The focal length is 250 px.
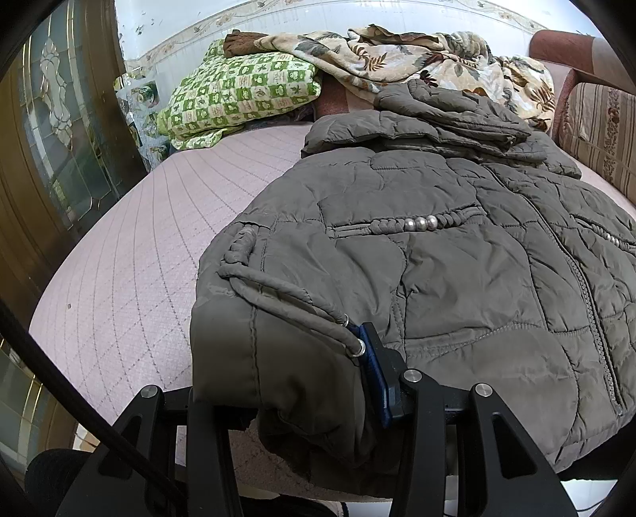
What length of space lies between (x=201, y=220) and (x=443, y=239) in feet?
0.842

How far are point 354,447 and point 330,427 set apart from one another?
0.048 feet

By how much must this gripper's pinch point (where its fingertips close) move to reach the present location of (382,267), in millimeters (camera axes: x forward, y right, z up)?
(8, 38, 33)

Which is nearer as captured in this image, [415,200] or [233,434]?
[233,434]

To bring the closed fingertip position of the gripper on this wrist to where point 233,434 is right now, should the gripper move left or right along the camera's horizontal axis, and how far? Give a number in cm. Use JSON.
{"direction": "left", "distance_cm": 4.7}

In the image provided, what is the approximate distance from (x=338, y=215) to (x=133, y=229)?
0.325 metres

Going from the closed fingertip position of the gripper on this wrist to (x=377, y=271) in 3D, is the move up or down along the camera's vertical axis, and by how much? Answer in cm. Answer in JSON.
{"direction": "up", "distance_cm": 3.1}

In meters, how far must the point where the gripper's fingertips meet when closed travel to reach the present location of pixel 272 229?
0.072

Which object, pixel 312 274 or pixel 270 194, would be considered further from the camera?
pixel 270 194

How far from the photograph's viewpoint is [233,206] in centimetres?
27.9

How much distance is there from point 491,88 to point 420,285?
29.41 inches

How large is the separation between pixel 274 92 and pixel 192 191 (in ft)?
1.162

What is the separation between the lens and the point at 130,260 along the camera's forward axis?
0.231 metres

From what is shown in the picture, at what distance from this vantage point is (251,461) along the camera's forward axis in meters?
0.097

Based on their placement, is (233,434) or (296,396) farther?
(233,434)

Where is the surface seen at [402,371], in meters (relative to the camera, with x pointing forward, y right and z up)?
(0.074, 0.029, -0.036)

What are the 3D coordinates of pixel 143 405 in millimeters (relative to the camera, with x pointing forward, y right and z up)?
(54, -56, -45)

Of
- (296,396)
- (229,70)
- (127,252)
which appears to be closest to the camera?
(296,396)

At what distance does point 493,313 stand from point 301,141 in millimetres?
503

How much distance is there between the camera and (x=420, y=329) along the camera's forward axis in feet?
0.361

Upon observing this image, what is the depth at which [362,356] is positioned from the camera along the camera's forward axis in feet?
0.274

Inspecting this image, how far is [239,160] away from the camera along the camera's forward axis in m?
0.448

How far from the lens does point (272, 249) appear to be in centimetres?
13.6

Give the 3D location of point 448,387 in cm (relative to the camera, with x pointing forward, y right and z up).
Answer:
(6.8, 4.6, -4.3)

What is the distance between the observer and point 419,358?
3.95 inches

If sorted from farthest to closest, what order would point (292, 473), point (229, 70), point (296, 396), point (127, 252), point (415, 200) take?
point (229, 70), point (127, 252), point (415, 200), point (292, 473), point (296, 396)

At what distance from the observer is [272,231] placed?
0.157 m
